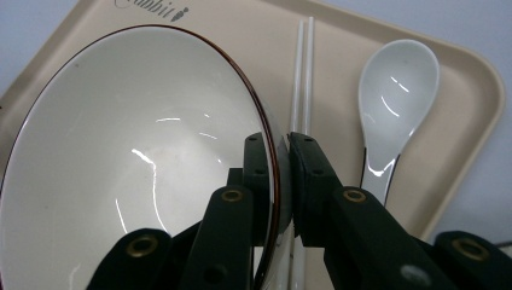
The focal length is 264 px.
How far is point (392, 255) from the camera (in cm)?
5.1
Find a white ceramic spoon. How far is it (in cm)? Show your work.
Pixel: (396, 90)
Opposite edges: (359, 103), (415, 130)
Apparent size = √((415 - 359)² + (130 - 103)²) = 62 px
Physical size ≈ 3.5 cm
Depth = focal length × physical size / apparent size = 264 × 3.5 / 62 = 14.9 cm
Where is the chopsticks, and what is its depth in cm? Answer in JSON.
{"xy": [308, 77], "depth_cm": 18.8}
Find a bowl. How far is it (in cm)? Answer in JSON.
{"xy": [132, 163], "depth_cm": 17.8}
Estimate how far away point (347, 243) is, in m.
0.060
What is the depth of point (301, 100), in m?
0.186
